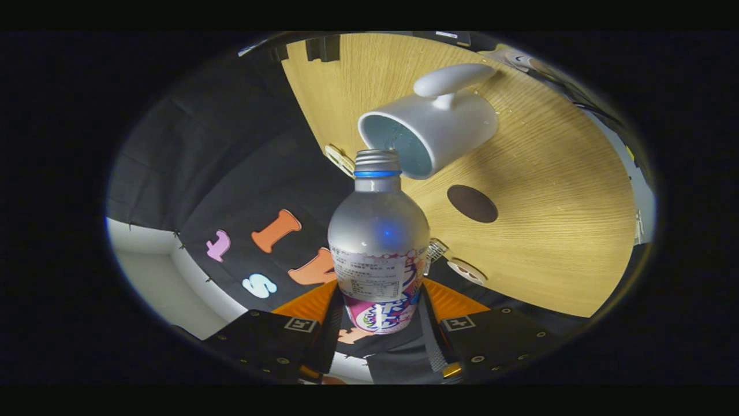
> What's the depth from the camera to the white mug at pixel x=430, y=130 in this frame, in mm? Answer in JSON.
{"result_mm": 86}
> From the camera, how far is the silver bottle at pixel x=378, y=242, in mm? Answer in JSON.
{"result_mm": 90}
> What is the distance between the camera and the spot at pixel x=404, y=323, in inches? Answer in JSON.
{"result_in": 4.7}
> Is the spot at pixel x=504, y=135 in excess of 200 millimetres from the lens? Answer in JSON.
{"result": false}
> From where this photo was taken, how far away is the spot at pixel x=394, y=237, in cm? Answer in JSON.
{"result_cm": 9.0}
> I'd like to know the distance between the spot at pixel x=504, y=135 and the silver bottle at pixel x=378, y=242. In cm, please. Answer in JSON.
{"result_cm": 13.0}
